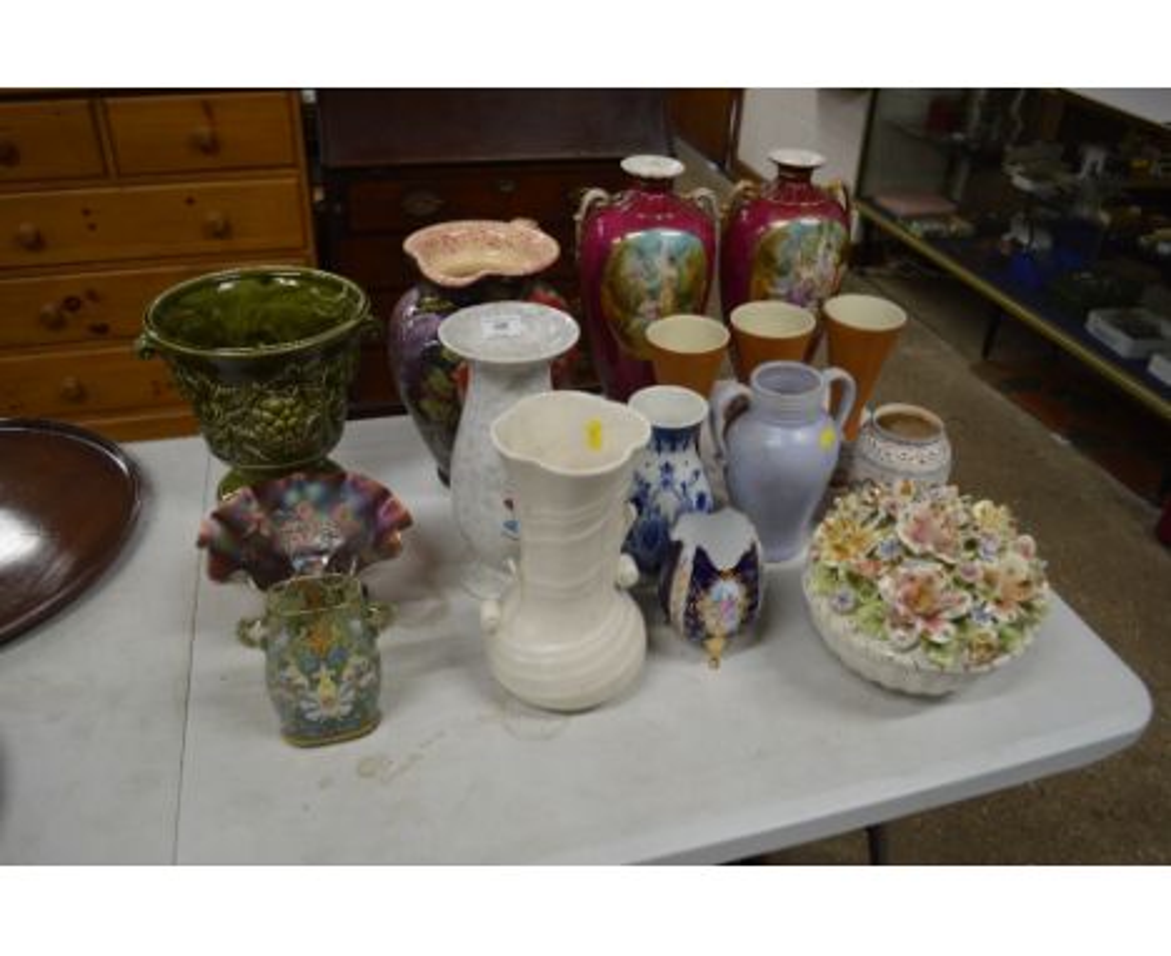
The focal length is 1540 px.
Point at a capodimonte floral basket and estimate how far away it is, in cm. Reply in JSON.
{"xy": [924, 586], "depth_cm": 121.9}
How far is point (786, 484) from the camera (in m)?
1.348
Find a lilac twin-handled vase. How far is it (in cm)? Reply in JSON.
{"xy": [779, 446], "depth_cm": 133.0}
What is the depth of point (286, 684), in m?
1.193
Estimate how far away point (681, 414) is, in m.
1.316
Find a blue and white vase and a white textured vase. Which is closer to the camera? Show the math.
Blue and white vase: pixel (666, 471), depth ~ 131.6 cm
White textured vase: pixel (569, 551), depth ~ 118.9 cm
Depths: 118.9 < 131.6
Answer: white textured vase
